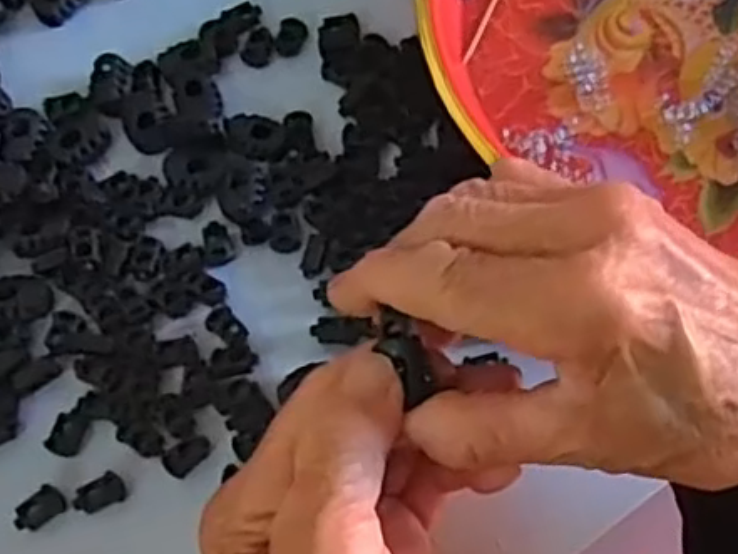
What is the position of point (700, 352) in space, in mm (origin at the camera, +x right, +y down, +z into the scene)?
(80, 18, 220)

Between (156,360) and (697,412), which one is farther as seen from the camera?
(156,360)

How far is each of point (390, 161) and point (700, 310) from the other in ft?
0.506

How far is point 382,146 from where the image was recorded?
352 millimetres

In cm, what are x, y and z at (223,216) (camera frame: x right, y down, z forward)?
(-5.0, -2.1, 34.4)

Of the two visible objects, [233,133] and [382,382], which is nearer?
[382,382]

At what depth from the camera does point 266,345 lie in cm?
32.6

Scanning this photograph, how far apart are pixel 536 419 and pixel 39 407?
0.171 meters

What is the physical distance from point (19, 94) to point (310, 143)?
0.356 ft

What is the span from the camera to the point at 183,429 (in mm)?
319

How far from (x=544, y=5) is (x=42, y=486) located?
9.84 inches

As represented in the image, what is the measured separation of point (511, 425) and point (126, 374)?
143 millimetres

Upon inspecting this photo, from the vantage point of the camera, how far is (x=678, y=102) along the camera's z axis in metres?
0.343

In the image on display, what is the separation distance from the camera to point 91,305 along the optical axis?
334 millimetres

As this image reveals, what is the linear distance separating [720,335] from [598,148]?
0.137 metres

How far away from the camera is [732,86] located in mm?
344

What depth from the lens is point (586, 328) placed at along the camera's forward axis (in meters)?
0.216

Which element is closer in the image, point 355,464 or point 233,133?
point 355,464

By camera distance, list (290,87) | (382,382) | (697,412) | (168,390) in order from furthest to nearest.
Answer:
(290,87)
(168,390)
(382,382)
(697,412)

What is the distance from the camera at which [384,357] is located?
25.6cm

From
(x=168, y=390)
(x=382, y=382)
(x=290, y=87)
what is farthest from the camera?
(x=290, y=87)

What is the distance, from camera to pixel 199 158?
1.151 feet

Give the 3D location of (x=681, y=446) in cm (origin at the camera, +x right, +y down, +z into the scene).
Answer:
(7.8, 4.2, 22.8)
